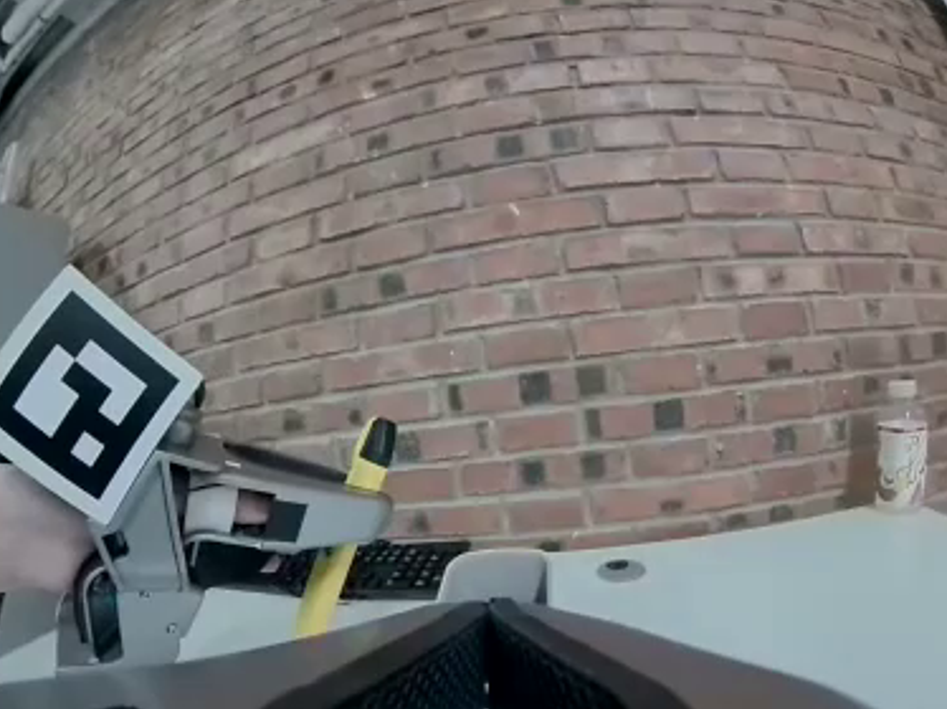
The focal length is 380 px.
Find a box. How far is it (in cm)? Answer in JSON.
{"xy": [492, 576], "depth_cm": 32.7}
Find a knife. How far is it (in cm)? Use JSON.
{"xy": [330, 586], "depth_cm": 20.3}
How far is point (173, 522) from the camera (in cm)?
11.6
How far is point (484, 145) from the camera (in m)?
0.484
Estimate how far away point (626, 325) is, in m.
0.484
